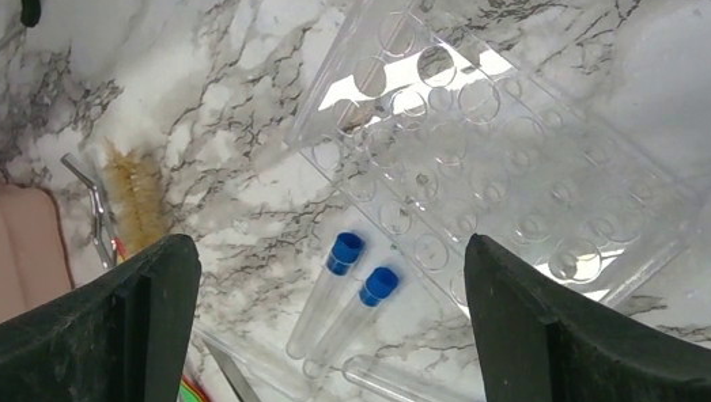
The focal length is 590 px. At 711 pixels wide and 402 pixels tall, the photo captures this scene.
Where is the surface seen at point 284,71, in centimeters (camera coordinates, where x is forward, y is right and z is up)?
(27.9, -3.4, 6.2)

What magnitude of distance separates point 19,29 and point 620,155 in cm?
39.5

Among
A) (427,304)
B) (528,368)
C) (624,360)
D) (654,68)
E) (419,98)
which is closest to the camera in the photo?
(624,360)

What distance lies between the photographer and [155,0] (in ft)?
1.04

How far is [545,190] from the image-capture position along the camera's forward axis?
0.22 meters

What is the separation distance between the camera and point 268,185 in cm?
30.5

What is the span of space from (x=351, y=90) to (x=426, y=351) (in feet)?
0.41

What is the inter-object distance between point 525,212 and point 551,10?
0.08 metres

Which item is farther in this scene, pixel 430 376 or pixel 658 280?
pixel 430 376

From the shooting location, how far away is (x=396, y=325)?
0.28m

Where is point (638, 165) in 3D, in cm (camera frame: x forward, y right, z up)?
(20.2, 9.7, 1.2)

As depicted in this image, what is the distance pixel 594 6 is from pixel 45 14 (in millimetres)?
346

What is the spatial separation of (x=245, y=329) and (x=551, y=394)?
11.18 inches

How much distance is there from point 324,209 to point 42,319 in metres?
0.20

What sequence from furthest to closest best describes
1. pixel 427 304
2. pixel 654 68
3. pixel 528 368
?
pixel 427 304
pixel 654 68
pixel 528 368

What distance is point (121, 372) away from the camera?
0.331ft

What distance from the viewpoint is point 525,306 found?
9.7 centimetres

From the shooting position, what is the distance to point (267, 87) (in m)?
0.29

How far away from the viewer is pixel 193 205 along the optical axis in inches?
13.59

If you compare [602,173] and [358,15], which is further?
[358,15]

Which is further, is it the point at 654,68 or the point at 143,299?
the point at 654,68

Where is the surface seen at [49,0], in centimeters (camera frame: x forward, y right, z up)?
(37.4, -19.9, 13.0)

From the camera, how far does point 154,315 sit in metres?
0.12
